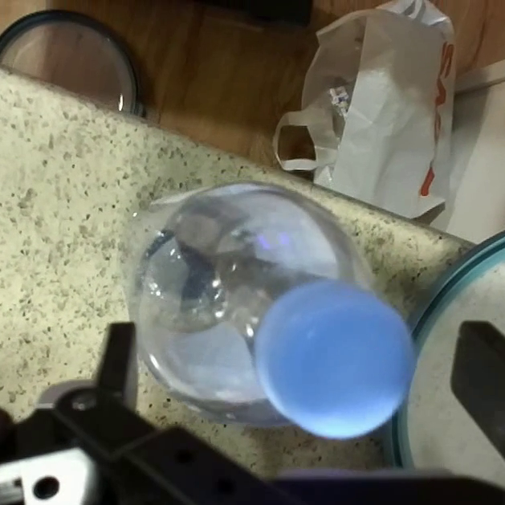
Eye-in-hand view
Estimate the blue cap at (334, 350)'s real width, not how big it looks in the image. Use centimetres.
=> Best guess: 3.4 centimetres.
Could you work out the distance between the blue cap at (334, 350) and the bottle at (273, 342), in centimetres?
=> ~1.3 centimetres
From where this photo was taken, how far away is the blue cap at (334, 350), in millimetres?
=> Somewhere near 121 millimetres.
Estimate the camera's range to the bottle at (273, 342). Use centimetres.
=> Somewhere near 12.6 centimetres.
